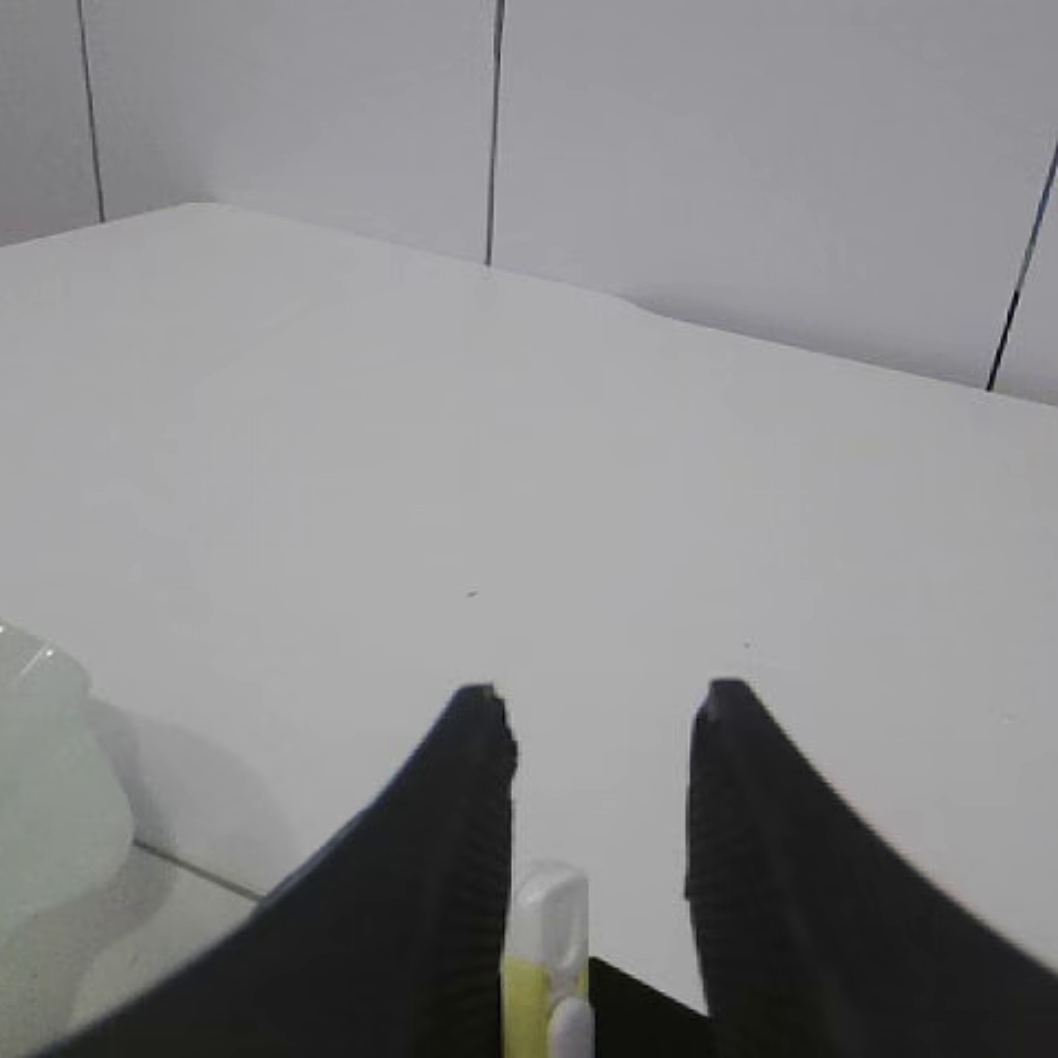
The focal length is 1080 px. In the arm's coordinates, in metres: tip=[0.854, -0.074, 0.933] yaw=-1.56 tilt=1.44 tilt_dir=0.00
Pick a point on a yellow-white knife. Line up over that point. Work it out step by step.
Yellow-white knife: pixel (552, 948)
Going straight down, the gripper lands: below the image
Offset right in the image ≈ 0.001 m
Offset up in the image ≈ 0.018 m
Image right, in the arm's axes = (cos(yaw), sin(yaw)) = (cos(-1.56), sin(-1.56)) = (0.011, -1.000)
Image up, in the arm's axes = (-sin(yaw), cos(yaw)) = (1.000, 0.011)
Move = offset right * image right + offset up * image up = 0.001 * (0.011, -1.000) + 0.018 * (1.000, 0.011) = (0.018, -0.001) m
New position = tip + move = (0.854, -0.074) + (0.018, -0.001) = (0.872, -0.075) m
Distance to move = sqrt(0.018^2 + (-0.001)^2) = 0.018 m
Lined up before moving (within 0.02 m)? 0.018 < 0.02, so yes
